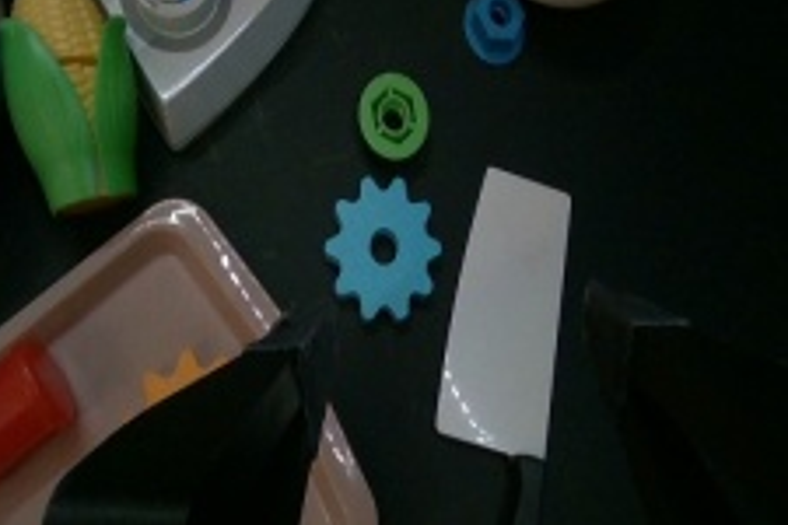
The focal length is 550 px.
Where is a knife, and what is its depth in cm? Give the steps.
Pixel: (513, 369)
Edges: (439, 389), (547, 399)
Span in the image = sqrt((547 - 439)^2 + (399 - 389)^2) = 108 px
Real span: about 5.1 cm
Distance from the camera = focal length * real span / span in the image = 550 * 5.1 / 108 = 26.0 cm
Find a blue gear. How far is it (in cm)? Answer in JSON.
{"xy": [390, 243], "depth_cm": 25.8}
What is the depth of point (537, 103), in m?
0.293
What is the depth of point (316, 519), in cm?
22.9
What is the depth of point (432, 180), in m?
0.271
